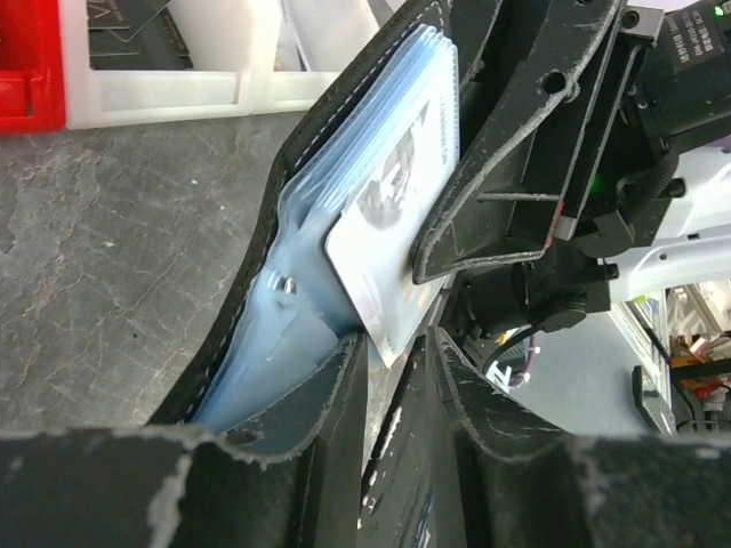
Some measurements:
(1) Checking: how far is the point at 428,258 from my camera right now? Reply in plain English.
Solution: The distance from the camera to the point at 428,258 is 142 mm.
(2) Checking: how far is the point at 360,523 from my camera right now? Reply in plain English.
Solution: The distance from the camera to the point at 360,523 is 337 mm.
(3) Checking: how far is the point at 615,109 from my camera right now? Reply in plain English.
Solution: The distance from the camera to the point at 615,109 is 186 mm.
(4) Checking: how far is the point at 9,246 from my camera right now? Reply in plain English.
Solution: The distance from the camera to the point at 9,246 is 252 mm.
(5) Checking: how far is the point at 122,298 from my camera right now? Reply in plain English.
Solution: The distance from the camera to the point at 122,298 is 280 mm.
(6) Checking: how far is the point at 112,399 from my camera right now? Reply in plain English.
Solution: The distance from the camera to the point at 112,399 is 262 mm.
